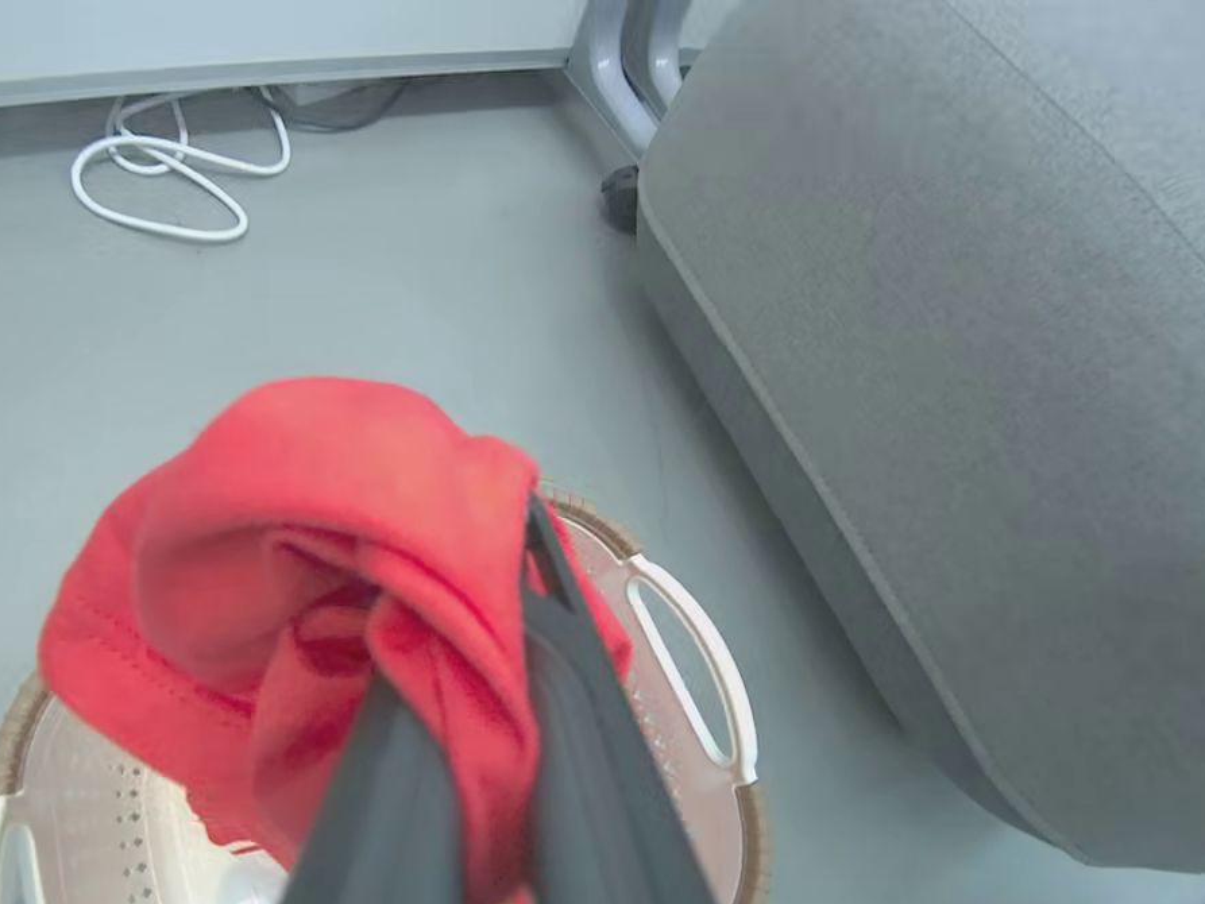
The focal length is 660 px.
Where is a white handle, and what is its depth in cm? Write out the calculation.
Pixel: (645, 571)
Opposite edges: (641, 556), (755, 771)
Size in the image = √((755 - 641)² + (771 - 556)²) = 243 px
Actual size ≈ 10.7 cm
Distance from the camera = focal length × actual size / size in the image = 660 × 10.7 / 243 = 29.1 cm
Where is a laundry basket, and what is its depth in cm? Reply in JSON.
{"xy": [105, 892], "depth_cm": 28.1}
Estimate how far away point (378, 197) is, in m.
0.61
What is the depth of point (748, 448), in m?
0.50
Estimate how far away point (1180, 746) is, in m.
0.27
